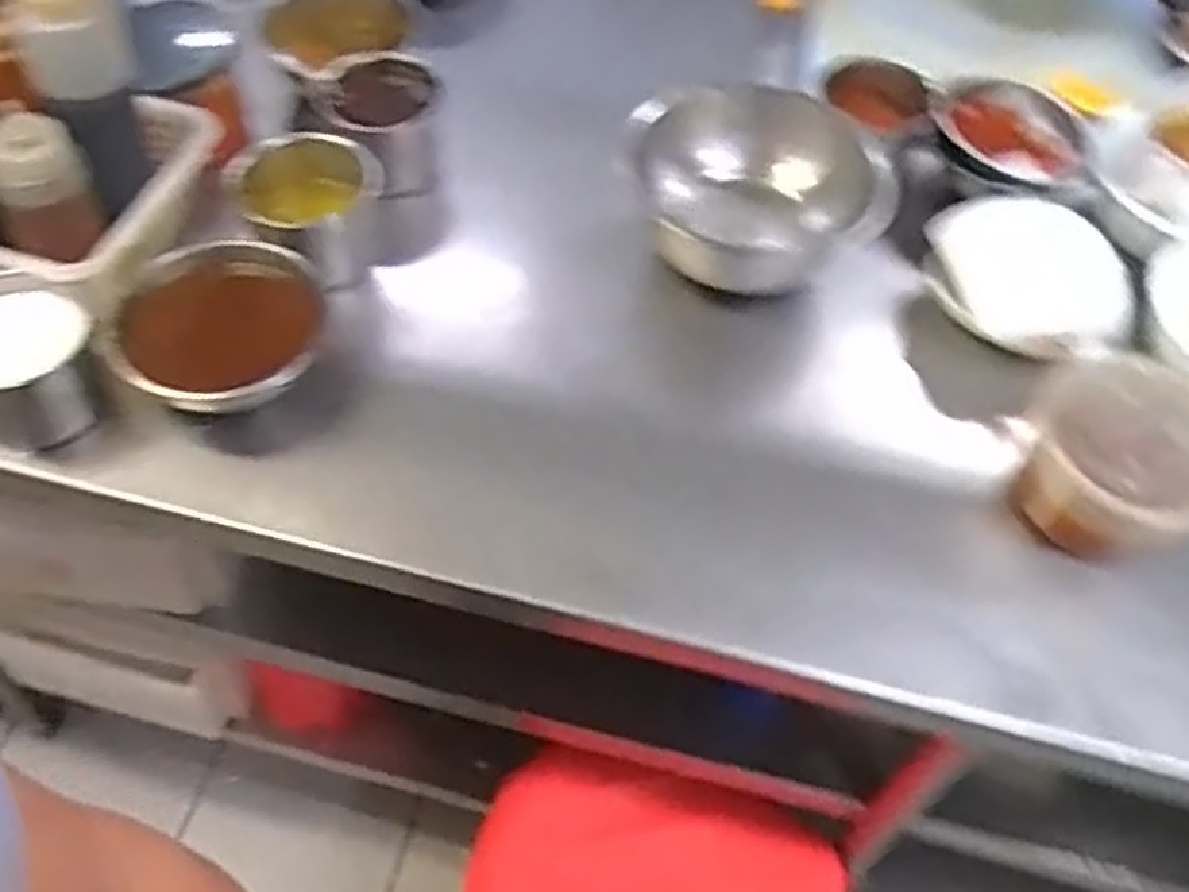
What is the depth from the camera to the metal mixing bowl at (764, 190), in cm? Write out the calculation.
Edges: (638, 190), (901, 191)
True size across the view ≈ 24.4 cm
Apparent size = √((901 − 638)² + (191 − 190)²) = 263 px
Focal length ≈ 1080 px
Distance = focal length × true size / apparent size = 1080 × 24.4 / 263 = 100.2 cm
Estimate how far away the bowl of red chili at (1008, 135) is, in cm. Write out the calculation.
Edges: (937, 135), (1086, 135)
True size across the view ≈ 14.8 cm
Apparent size = 1086 − 937 = 149 px
Distance = focal length × true size / apparent size = 1080 × 14.8 / 149 = 107.3 cm
